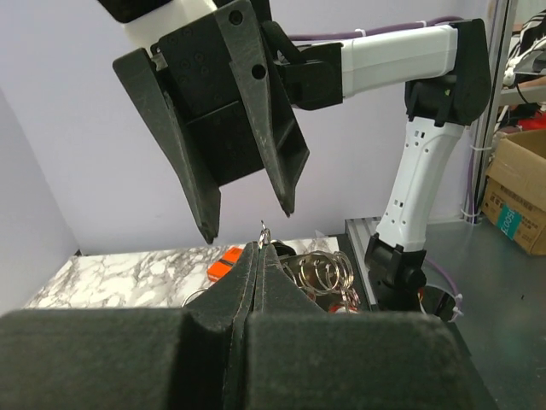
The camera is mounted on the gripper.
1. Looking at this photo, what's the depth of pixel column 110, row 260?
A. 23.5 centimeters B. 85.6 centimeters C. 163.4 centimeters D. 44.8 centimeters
B
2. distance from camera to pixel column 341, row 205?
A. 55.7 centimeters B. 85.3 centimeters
B
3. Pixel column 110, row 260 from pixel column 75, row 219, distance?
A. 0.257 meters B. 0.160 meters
B
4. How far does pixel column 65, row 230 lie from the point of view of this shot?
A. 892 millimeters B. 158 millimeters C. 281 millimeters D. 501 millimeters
A
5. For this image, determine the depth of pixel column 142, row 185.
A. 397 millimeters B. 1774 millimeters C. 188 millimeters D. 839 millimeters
D
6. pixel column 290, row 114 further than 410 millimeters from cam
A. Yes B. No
B
